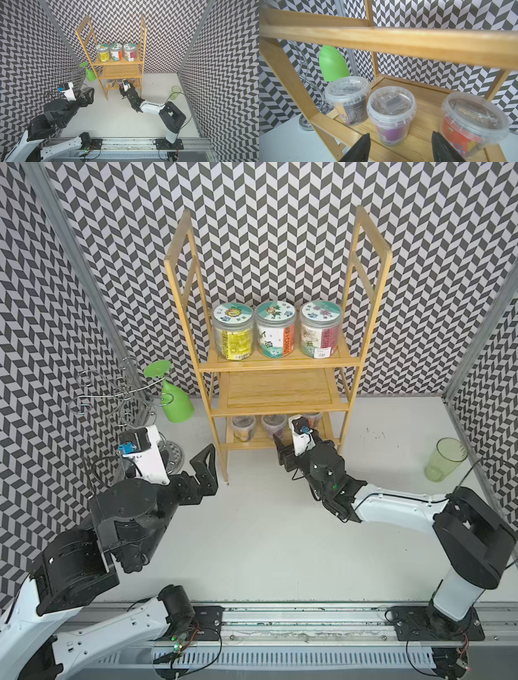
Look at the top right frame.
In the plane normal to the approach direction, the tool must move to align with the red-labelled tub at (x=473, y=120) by 0.09 meters to the right and 0.00 meters up.
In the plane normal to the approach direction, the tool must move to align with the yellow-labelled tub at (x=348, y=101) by 0.07 meters to the left and 0.01 meters up.
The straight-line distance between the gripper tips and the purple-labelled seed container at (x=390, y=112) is 0.03 meters.
